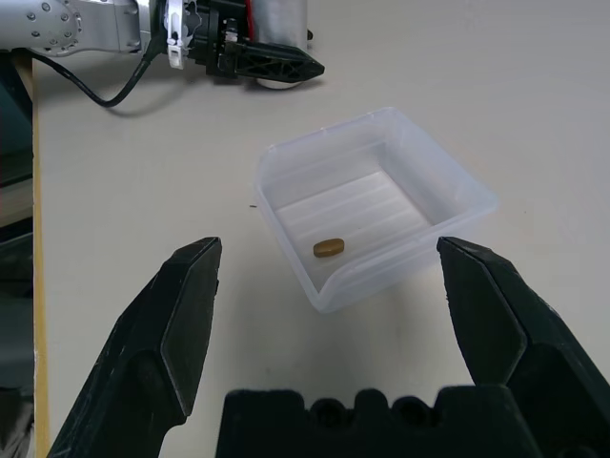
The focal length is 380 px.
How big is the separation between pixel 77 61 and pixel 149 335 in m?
0.406

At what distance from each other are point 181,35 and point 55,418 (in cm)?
25.8

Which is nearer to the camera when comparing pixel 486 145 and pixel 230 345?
pixel 230 345

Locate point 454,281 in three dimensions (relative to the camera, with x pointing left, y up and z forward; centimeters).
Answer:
(-4.7, -1.6, 11.3)

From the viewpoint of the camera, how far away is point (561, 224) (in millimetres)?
219

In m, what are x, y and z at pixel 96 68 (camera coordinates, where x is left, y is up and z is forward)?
(0.197, 0.156, 0.365)

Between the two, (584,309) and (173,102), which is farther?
(173,102)

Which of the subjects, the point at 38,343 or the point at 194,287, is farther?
the point at 38,343

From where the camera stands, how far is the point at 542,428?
7.5 cm

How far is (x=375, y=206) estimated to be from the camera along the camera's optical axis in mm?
236

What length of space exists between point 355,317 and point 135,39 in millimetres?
271

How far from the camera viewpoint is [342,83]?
0.332 metres

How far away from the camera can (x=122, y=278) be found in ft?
0.696

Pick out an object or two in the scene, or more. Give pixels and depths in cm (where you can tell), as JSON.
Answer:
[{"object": "medicine", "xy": [328, 248], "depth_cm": 21.2}, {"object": "box", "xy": [381, 124]}]

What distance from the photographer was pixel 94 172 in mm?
270

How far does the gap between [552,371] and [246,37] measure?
0.997 ft

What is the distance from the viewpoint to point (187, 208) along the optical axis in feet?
0.800

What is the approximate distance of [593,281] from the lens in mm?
196
